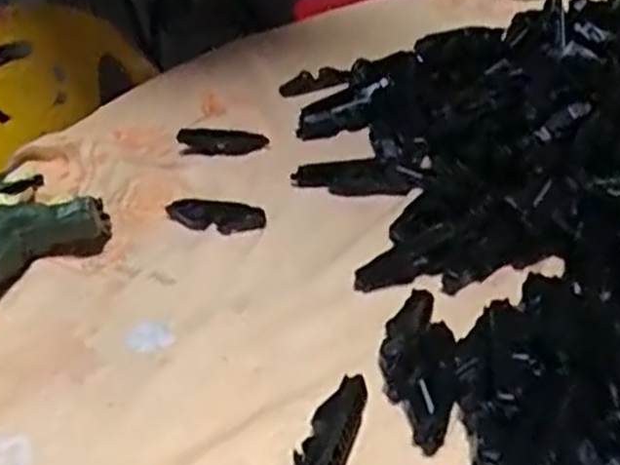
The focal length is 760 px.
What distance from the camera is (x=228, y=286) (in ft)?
1.653

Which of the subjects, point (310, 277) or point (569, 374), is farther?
point (310, 277)

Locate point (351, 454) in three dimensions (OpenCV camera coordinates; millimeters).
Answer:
(20, 106, 365)

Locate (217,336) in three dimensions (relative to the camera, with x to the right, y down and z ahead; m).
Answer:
(-0.056, 0.064, 0.461)

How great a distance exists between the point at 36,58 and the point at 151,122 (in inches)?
42.70

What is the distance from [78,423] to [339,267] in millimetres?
195

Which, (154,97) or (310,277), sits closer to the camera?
(310,277)

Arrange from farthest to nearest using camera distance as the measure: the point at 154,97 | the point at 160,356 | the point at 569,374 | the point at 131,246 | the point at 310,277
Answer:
the point at 154,97, the point at 131,246, the point at 310,277, the point at 160,356, the point at 569,374

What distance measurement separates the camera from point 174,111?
0.805 meters

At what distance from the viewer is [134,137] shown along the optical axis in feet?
2.538

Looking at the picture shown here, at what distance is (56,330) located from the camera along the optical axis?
0.482 m

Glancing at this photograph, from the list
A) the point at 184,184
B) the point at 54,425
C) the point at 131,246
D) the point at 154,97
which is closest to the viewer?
the point at 54,425

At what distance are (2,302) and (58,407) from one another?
5.10 inches

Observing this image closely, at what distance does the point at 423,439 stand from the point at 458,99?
1.141ft

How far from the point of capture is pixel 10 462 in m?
0.385

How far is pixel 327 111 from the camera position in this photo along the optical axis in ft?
2.363

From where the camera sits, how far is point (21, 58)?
68.00 inches

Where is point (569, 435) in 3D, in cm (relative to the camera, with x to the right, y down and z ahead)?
(10.7, 8.4, 32.2)

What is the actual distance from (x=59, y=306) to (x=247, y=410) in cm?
17.9

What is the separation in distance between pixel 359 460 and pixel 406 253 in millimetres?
159

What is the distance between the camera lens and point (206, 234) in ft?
1.874

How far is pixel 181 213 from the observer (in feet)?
1.880

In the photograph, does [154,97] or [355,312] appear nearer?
[355,312]
